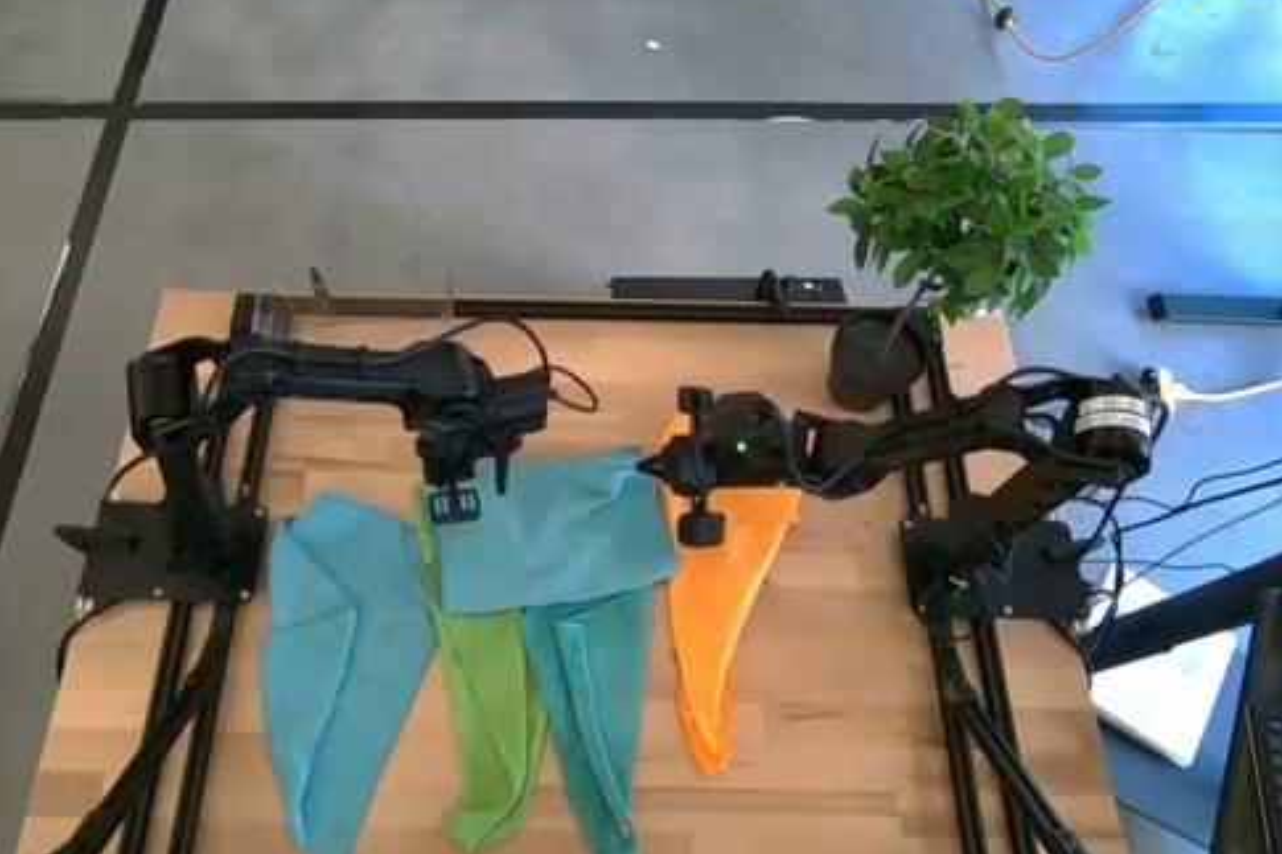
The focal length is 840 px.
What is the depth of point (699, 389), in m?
0.971
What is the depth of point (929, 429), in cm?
77.1
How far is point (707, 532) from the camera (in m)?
0.971
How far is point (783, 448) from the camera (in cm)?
87.8
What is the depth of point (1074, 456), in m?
0.684
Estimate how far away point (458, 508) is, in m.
0.943
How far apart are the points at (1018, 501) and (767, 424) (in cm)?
25.0
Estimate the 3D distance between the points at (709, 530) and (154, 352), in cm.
60.4
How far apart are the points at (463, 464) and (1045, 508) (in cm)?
60.5
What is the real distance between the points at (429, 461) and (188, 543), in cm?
27.2
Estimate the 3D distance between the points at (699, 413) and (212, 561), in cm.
58.0
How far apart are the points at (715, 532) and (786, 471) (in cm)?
15.2
